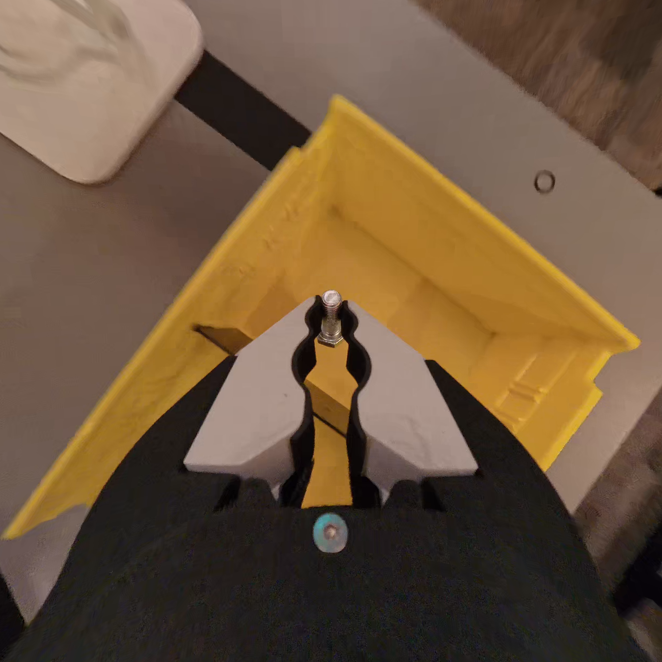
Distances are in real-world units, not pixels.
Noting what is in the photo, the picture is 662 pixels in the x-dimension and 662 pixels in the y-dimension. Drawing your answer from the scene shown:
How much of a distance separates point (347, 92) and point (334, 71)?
0.78 inches

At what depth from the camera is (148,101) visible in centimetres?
23.7

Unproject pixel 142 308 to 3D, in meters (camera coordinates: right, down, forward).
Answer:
(-0.158, -0.019, 0.246)

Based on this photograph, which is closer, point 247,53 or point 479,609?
point 479,609

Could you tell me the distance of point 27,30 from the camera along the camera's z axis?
0.223m

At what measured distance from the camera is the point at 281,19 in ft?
0.803

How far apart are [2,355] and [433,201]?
34.9cm

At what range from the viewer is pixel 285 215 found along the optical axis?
0.182m

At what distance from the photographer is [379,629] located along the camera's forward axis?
40 mm

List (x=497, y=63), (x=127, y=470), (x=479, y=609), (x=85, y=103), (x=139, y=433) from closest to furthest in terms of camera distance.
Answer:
(x=479, y=609)
(x=127, y=470)
(x=139, y=433)
(x=85, y=103)
(x=497, y=63)

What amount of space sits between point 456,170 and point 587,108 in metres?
1.189

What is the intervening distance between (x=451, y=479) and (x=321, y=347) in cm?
19.6

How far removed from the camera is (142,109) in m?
0.237

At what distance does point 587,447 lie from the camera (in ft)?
0.901

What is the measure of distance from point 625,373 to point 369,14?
1.285 ft

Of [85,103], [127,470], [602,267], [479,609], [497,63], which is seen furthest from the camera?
[497,63]

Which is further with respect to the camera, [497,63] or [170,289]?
[497,63]

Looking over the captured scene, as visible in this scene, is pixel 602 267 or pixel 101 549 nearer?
pixel 101 549

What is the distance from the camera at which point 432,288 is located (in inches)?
10.13

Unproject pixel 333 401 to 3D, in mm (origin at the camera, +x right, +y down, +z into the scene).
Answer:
(2, 59, 247)

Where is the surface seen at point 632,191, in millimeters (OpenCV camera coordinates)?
(273, -126, 268)

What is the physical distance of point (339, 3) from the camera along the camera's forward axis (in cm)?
24.7

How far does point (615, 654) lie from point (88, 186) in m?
0.350
